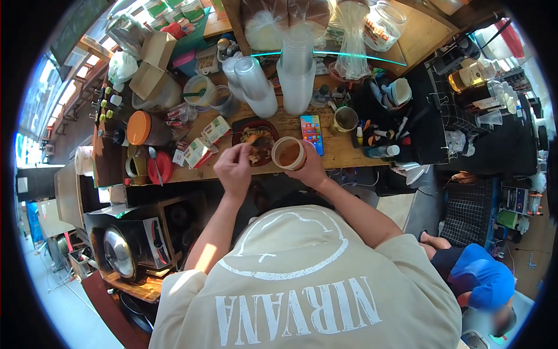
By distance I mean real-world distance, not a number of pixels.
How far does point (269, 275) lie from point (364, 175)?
1101mm

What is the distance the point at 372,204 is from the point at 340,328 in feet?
4.962

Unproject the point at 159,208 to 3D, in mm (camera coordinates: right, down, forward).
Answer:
(-699, 154, 777)

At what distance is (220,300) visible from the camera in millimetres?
180

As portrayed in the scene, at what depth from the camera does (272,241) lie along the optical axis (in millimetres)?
311

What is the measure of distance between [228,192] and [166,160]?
1.386 ft

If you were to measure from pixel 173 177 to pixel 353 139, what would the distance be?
72.8cm

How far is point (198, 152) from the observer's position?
578mm

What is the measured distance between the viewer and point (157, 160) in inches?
23.26

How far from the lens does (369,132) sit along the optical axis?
1.867 ft

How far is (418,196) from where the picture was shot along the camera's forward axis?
1422 millimetres

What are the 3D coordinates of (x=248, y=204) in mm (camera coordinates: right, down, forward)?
(-331, 196, 1440)

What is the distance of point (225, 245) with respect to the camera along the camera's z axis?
38.4cm

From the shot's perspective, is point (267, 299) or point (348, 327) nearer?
point (348, 327)

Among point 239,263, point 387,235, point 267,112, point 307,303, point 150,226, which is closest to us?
point 307,303

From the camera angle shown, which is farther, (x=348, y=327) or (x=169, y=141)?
(x=169, y=141)

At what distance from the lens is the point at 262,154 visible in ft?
2.010

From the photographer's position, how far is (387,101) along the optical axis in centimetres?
45.7

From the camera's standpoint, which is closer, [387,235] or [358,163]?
[387,235]

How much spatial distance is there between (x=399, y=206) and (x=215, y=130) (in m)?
1.627

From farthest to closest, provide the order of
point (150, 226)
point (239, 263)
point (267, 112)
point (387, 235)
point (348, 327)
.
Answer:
point (150, 226)
point (267, 112)
point (387, 235)
point (239, 263)
point (348, 327)

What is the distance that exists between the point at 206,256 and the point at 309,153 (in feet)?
1.238

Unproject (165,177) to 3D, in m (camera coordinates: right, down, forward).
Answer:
(-0.501, -0.010, 0.604)
